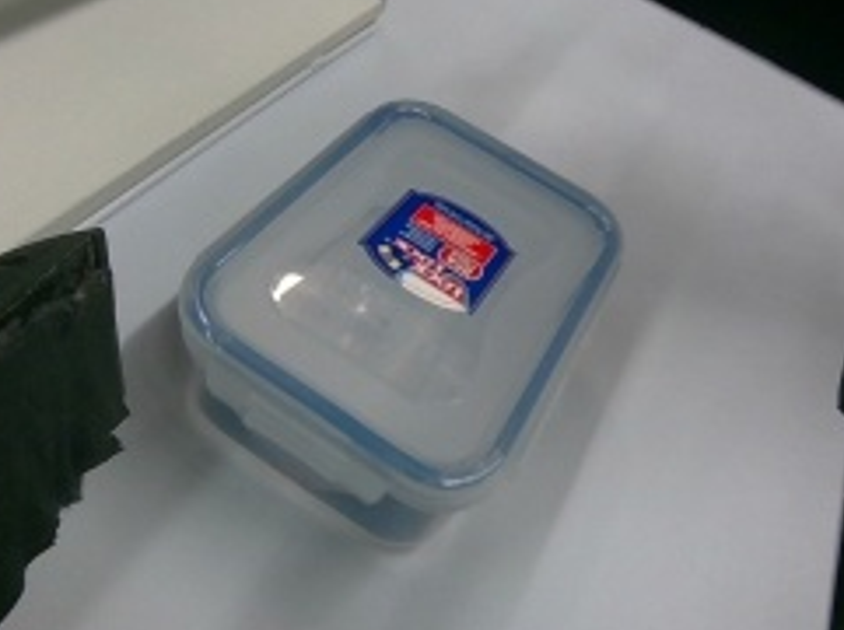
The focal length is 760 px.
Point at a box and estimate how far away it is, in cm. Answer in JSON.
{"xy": [404, 299], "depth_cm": 19.9}
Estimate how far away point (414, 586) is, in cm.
20.2
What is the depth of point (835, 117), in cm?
43.8
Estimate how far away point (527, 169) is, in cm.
25.0
